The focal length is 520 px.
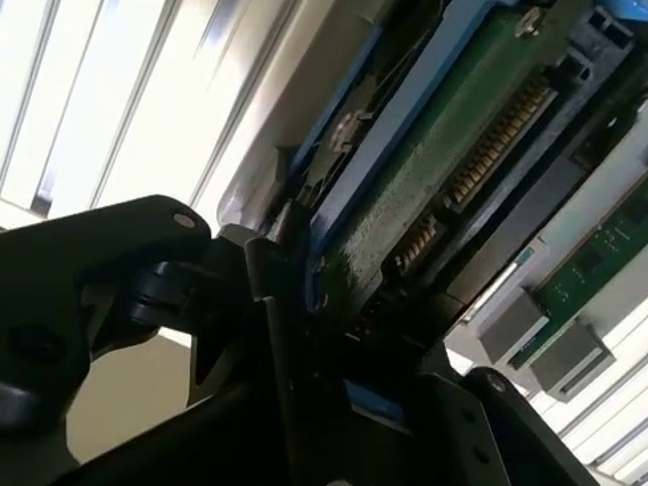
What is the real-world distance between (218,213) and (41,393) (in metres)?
0.179

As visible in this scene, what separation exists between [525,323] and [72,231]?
216 mm

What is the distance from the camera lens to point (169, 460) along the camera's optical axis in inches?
2.48

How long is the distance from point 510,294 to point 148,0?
0.670 feet

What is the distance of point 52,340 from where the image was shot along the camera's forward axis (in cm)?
6.6

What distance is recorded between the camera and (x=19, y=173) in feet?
0.758

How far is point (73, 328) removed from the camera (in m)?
0.069

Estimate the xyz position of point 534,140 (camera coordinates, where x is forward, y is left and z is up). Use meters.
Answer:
(0.089, -0.035, 0.017)

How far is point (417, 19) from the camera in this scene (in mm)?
147

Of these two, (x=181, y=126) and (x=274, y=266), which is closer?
(x=274, y=266)

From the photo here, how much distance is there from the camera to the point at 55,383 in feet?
0.201

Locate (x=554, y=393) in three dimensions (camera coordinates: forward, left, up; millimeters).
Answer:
(262, -116, -76)

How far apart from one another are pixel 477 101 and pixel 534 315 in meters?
0.176

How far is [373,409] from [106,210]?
0.201 feet

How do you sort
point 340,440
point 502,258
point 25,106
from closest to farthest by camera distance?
point 340,440 < point 502,258 < point 25,106

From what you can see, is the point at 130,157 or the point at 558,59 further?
the point at 130,157

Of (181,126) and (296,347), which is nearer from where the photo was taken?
(296,347)

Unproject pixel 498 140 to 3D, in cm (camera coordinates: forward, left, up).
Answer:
(9.2, -3.0, 1.7)

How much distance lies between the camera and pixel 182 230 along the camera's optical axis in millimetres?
102

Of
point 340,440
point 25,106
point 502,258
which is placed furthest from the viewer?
point 25,106

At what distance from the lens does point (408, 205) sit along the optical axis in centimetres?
10.2

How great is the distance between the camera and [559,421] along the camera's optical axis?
31.5 cm

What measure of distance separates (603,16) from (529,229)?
35mm
